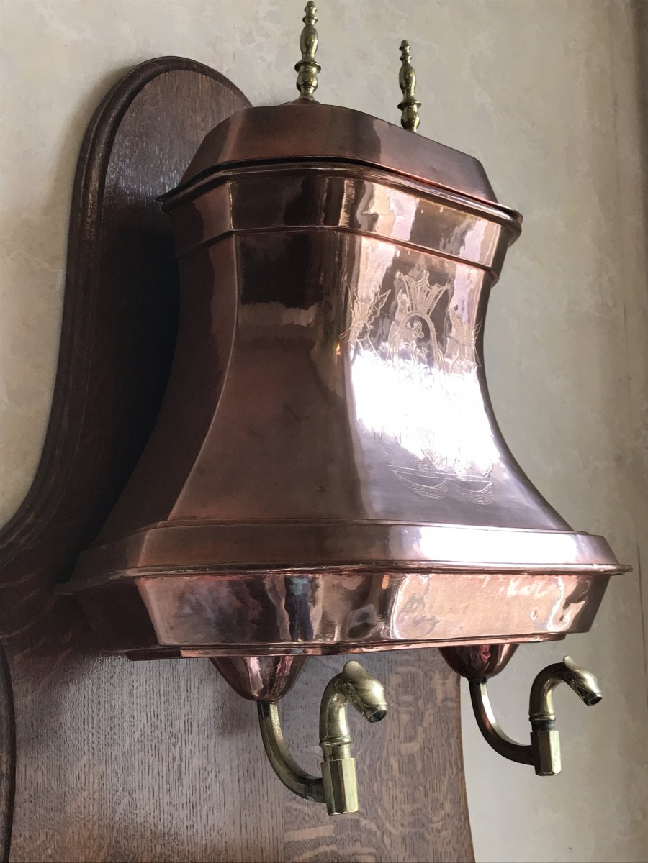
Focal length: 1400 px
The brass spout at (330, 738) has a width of 0.094 metres.
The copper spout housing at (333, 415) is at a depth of 0.925 metres.
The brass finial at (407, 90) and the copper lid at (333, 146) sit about 0.172 metres from each other.
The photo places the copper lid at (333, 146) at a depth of 0.958 metres.
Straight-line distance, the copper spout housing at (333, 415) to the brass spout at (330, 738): 0.212 metres.
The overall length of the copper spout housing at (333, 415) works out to 0.370 metres.
